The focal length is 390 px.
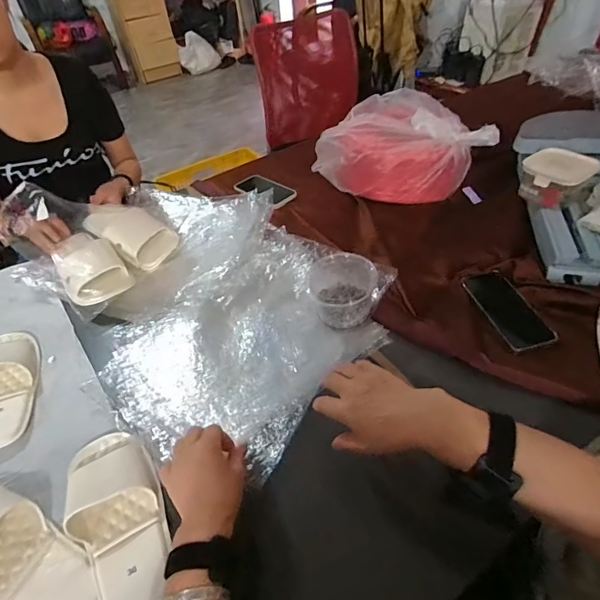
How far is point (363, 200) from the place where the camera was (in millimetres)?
924

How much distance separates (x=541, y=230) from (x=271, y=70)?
1.307 m

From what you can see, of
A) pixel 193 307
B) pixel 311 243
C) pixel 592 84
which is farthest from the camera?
pixel 592 84

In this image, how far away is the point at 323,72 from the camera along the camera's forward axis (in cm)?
174.3

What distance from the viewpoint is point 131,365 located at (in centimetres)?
63.1

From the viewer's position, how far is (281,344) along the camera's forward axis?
639 mm

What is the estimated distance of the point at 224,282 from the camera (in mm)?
716

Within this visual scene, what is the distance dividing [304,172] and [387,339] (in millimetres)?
589

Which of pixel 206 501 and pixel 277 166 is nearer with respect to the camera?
pixel 206 501

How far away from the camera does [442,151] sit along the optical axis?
2.779 ft

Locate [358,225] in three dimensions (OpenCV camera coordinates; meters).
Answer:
(0.129, -0.163, 0.861)

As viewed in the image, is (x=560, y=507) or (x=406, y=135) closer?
(x=560, y=507)

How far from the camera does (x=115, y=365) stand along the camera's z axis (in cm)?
63.6

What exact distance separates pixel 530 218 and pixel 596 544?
0.706 metres

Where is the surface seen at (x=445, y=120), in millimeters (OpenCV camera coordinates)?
(320, -396, 862)

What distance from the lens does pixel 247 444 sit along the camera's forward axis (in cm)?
50.5

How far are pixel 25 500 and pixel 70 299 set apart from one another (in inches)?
15.01

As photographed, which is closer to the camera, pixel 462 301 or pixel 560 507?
pixel 560 507

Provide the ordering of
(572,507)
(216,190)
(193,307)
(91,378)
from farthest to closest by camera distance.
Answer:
(216,190), (193,307), (91,378), (572,507)

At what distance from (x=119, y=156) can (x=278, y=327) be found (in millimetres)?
812

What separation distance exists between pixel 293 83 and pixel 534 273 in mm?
1406

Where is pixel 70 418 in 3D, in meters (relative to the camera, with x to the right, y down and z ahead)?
(-0.341, 0.176, 0.582)

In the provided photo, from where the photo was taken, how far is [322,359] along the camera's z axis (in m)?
0.611
